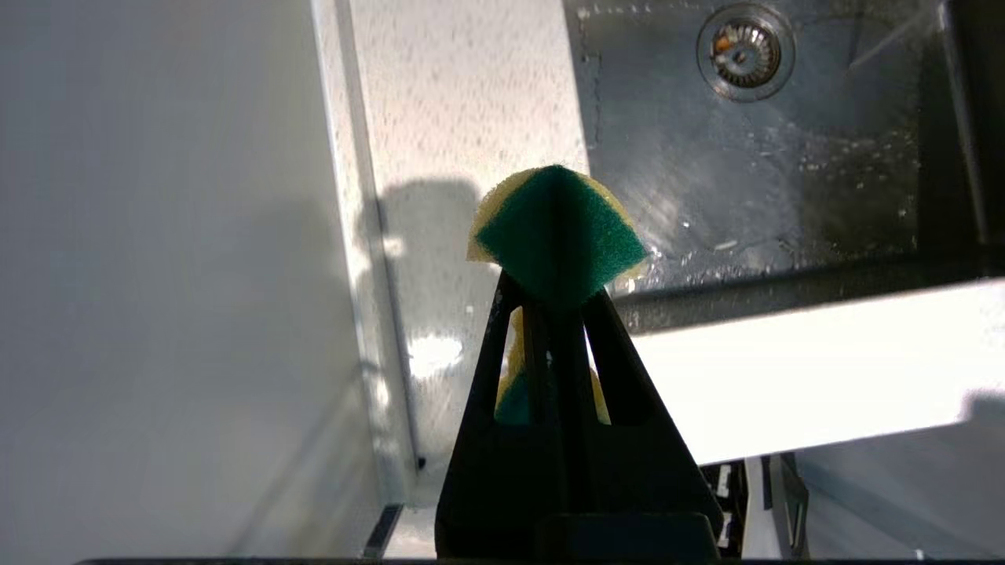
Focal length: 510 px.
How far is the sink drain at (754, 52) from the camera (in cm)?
61.5
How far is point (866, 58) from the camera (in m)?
0.611
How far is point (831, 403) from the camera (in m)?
0.374
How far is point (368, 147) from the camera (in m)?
0.367
